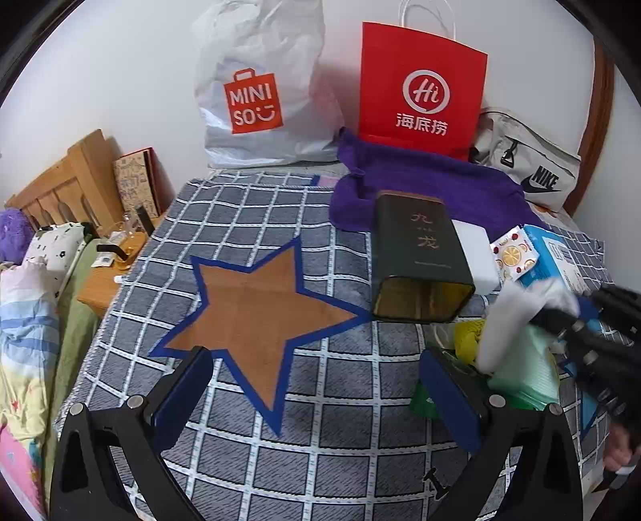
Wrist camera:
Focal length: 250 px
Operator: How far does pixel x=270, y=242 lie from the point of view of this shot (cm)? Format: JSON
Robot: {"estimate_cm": 27.8}
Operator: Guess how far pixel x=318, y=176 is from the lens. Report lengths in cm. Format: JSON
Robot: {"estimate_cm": 37.3}
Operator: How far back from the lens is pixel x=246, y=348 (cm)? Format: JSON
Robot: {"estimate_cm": 19.5}
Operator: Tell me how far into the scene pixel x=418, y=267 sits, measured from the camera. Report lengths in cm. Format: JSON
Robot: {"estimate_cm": 17.2}
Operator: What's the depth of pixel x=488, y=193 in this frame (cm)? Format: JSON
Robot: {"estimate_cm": 36.0}
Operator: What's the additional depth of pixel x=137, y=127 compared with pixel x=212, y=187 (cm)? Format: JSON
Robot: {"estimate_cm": 11.4}
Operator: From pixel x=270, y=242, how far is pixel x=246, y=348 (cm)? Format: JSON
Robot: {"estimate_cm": 13.1}
